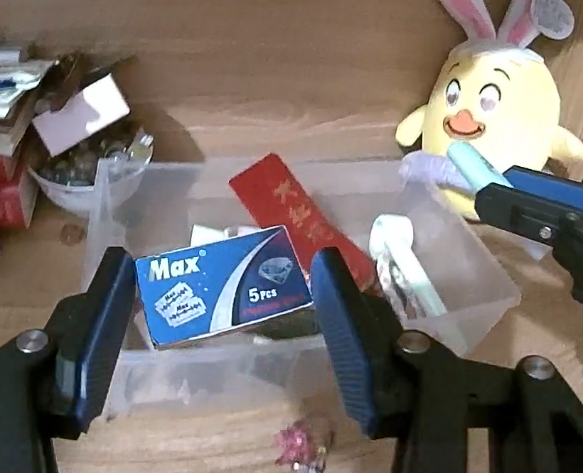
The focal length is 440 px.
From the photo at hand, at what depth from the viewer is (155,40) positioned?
1.122 feet

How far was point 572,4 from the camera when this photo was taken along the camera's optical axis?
348 millimetres

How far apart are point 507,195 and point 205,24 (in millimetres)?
297

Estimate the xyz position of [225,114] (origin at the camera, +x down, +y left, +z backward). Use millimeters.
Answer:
(-119, 65, -414)

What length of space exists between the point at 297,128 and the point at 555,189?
30.9 centimetres

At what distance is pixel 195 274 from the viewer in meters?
0.125

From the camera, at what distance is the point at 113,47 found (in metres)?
0.333

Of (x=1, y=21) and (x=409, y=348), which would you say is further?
(x=1, y=21)

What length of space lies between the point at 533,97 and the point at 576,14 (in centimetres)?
12.6

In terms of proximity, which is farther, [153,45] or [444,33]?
[444,33]

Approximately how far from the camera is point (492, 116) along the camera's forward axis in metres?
0.362

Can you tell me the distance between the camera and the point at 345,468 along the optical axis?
23.4 cm

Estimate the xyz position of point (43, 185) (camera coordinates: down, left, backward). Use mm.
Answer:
(-34, 192, -301)

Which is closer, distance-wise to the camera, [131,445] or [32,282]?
[131,445]

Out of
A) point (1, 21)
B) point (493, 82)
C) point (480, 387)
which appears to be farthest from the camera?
point (493, 82)

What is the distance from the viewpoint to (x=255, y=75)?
1.302ft

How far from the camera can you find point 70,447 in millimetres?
206

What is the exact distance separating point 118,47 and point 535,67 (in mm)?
394

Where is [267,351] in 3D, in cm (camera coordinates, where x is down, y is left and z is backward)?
(5.5, 1.0, -20.4)

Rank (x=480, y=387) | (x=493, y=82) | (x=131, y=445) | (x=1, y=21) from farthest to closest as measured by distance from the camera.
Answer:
1. (x=493, y=82)
2. (x=1, y=21)
3. (x=131, y=445)
4. (x=480, y=387)

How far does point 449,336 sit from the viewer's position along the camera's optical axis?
0.260 metres

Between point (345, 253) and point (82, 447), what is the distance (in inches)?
8.55

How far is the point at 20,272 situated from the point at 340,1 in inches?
14.63
